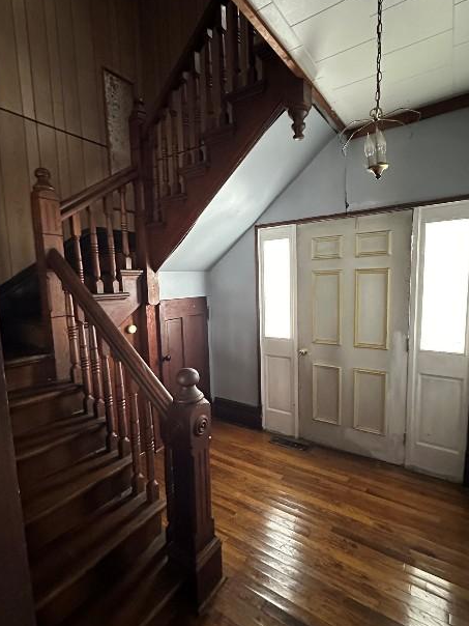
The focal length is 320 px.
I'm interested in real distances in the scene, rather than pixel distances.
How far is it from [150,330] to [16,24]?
2.68 m

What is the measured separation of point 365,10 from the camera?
139cm

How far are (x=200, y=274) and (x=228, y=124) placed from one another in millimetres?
1683

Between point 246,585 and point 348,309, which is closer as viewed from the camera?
point 246,585

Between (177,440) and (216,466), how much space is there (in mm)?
1411

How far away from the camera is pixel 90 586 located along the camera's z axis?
4.70 feet

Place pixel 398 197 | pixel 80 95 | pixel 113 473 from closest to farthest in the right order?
1. pixel 113 473
2. pixel 398 197
3. pixel 80 95

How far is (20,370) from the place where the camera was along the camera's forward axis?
5.93 ft

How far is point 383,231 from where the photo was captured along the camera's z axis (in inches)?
101

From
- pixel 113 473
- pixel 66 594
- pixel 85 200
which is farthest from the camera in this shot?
pixel 85 200

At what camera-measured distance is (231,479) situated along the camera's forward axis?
2568mm

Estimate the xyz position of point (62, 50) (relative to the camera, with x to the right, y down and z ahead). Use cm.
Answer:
(-154, -235, 292)

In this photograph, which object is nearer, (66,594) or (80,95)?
(66,594)

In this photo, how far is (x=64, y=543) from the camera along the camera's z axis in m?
1.43

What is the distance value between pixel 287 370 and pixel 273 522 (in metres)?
1.40

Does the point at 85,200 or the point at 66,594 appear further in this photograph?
the point at 85,200

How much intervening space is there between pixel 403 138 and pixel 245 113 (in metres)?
1.26

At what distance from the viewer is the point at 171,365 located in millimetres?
3200

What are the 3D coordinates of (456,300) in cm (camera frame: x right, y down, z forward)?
(163, -9, 233)

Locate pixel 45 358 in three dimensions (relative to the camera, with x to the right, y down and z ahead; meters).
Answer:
(-1.12, 0.27, 1.90)

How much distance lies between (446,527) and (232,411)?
212 centimetres

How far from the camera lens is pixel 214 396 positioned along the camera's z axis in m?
3.75

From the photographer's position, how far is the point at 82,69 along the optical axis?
121 inches
